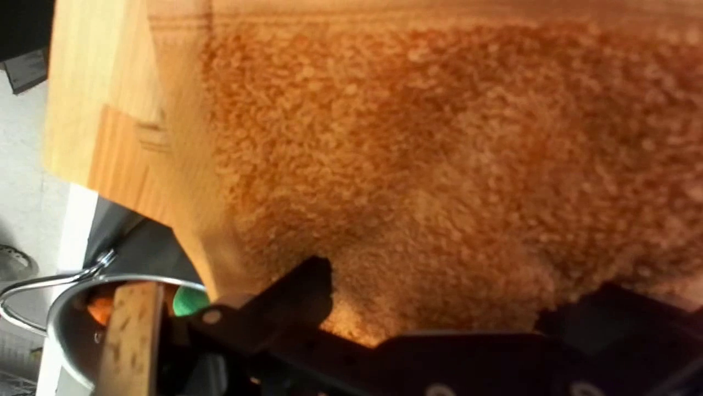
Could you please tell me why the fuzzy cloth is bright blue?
It's actually orange-brown, not blue.
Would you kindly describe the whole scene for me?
A fuzzy cloth with a smoother border fills most of the view, close to the camera, and lies over part of a board. Dark gripper parts show along the bottom edge. At the lower left is a metal pot or pan with a few colourful items inside, and a pale floor is visible beyond it.
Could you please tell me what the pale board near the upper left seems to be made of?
It seems to be made of wood.
Is the orange-brown cloth @ column 439, row 138 in excess of 7.8 cm from the lens?
Yes
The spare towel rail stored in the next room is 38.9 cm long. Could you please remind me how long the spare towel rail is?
It's 38.9 cm long.
